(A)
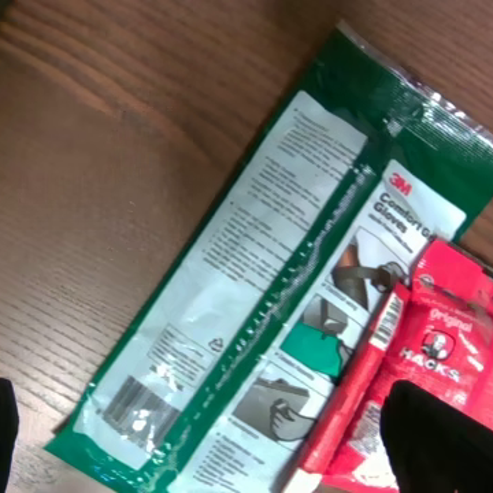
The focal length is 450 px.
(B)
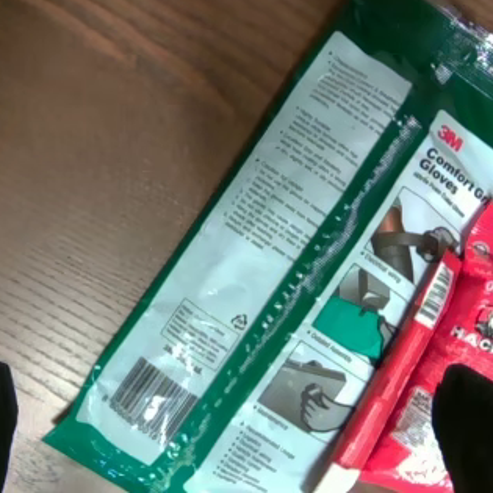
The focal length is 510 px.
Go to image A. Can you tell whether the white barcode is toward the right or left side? Left
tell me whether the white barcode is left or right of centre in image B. Left
